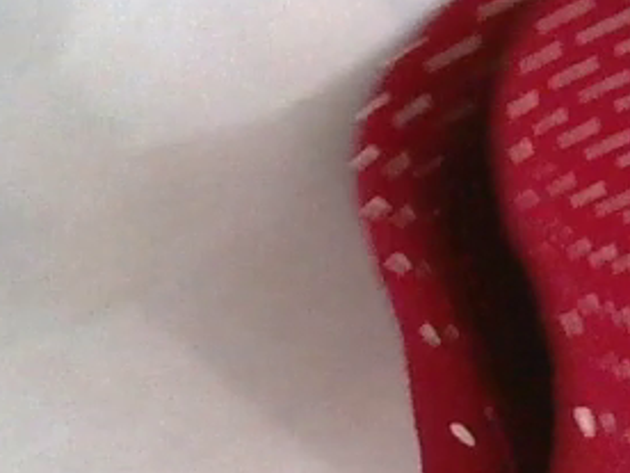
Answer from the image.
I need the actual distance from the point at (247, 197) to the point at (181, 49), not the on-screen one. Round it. 1 inch
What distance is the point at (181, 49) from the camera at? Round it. 6 inches
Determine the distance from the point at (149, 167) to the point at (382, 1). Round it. 2 inches
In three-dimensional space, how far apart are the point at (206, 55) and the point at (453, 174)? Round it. 2 inches
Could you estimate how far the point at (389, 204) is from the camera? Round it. 7 inches
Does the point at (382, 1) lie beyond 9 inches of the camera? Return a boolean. false
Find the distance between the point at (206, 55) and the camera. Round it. 6 inches
